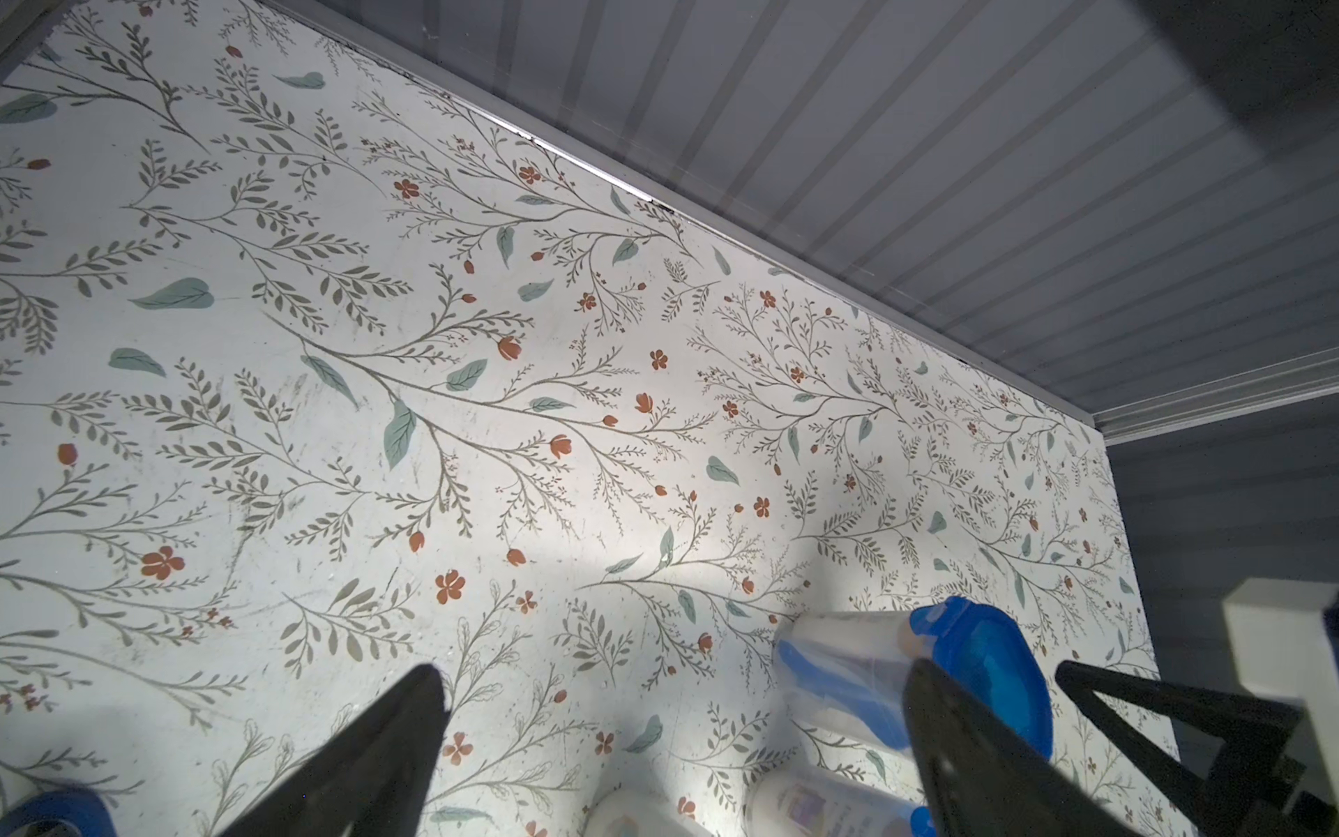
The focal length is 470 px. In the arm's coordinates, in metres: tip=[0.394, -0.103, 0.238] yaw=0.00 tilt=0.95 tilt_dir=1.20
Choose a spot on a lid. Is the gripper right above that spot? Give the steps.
Lid: at (983, 652)
Spot straight below the gripper: (501, 645)
Offset right in the picture ~ 0.210 m
Offset up in the picture ~ -0.002 m
Picture right, in the arm's axes = (cos(yaw), sin(yaw)) = (cos(0.00), sin(0.00)) = (1.000, 0.000)
Picture up, in the arm's axes = (-sin(yaw), cos(yaw)) = (0.000, 1.000)
Move = offset right * picture right + offset up * picture up = 0.210 * (1.000, 0.000) + (-0.002) * (0.000, 1.000) = (0.210, -0.002) m
New position = tip + move = (0.394, -0.103) + (0.210, -0.002) = (0.604, -0.105) m
Distance to move = sqrt(0.210**2 + (-0.002)**2) = 0.210 m
Lined up (within 0.02 m)? 0.210 >= 0.02, so no
